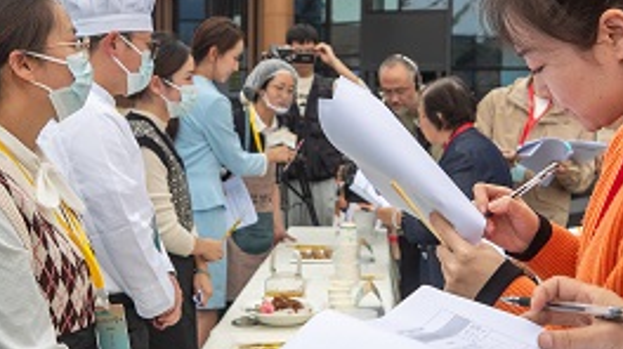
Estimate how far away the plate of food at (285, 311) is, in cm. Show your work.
Endpoints: (250, 313), (313, 313)
Real size ≈ 23.5 cm
Apparent size = 313 - 250 = 63 px
Focal length ≈ 880 px
Distance = focal length × real size / apparent size = 880 × 23.5 / 63 = 328.3 cm
